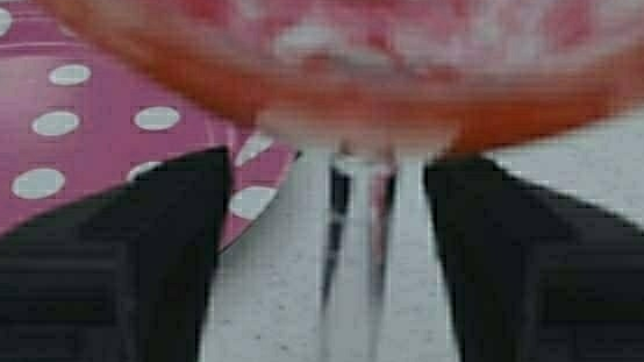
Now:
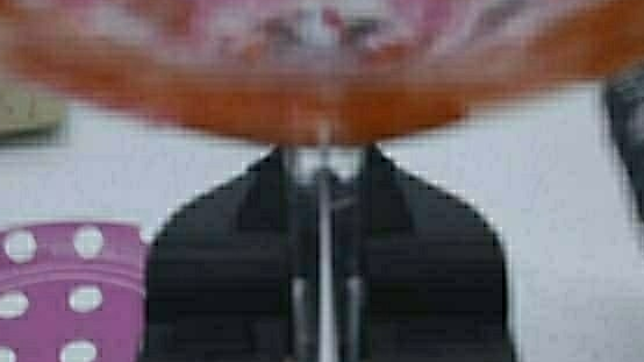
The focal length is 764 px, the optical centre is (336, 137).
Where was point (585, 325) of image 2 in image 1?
out of view
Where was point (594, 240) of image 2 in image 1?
out of view
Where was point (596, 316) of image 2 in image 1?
out of view
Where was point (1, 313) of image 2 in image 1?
out of view
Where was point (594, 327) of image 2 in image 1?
out of view
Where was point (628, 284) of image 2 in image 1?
out of view
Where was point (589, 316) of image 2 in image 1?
out of view
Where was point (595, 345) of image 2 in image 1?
out of view
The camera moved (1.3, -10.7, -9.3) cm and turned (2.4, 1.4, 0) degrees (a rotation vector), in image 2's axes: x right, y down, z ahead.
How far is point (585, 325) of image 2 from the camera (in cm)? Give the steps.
Same point in image 1: out of view, so can't triangulate
Depth by eye ≈ 40.2 cm
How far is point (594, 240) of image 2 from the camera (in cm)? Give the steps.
Same point in image 1: out of view, so can't triangulate
Depth by eye ≈ 46.7 cm
